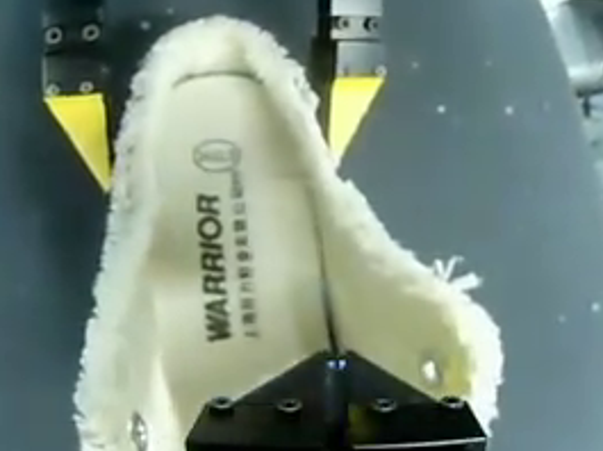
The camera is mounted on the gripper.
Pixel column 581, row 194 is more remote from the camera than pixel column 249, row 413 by 6.7 inches.
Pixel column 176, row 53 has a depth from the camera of 5.9 inches.
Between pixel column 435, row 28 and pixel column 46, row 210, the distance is 8.3 inches.
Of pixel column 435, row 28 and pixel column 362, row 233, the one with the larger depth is pixel column 435, row 28.
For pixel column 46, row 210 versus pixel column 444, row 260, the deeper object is pixel column 444, row 260.
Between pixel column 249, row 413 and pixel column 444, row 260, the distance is 6.2 inches.
